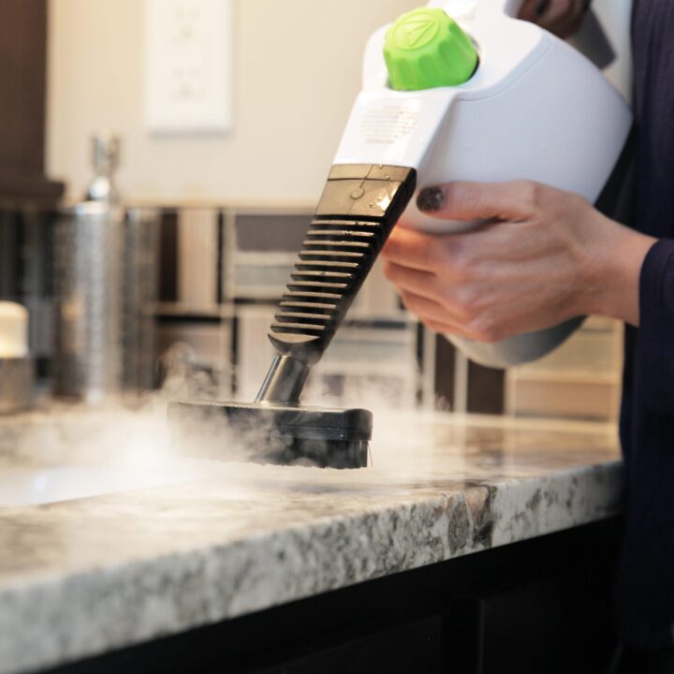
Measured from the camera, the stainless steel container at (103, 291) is 1488 mm away.
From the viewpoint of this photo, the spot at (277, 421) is 935 mm away.
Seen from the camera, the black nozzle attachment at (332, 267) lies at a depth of 982 mm.
